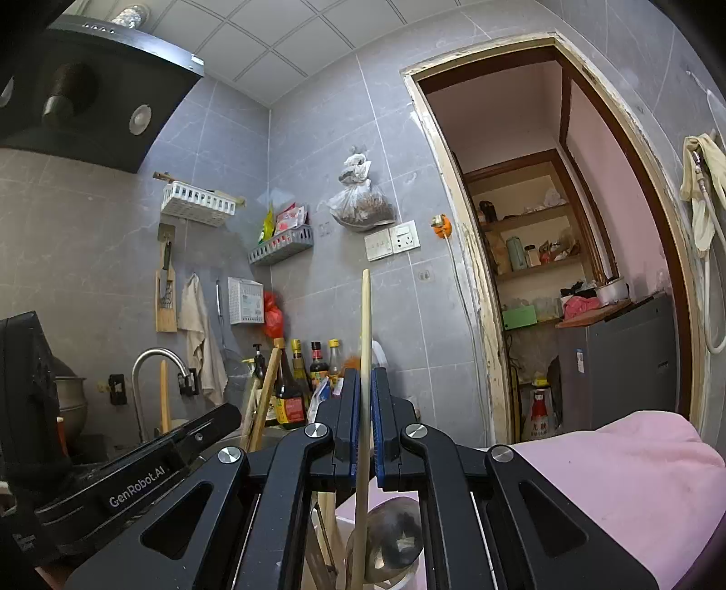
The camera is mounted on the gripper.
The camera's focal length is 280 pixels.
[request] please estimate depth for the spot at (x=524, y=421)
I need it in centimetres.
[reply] 140.9cm
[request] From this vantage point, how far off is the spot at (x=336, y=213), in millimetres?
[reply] 828mm
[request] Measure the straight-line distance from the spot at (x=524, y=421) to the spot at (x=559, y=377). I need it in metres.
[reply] 0.374m
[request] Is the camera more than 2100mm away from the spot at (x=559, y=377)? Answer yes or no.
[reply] no
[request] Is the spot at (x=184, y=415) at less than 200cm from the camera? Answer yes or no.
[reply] yes
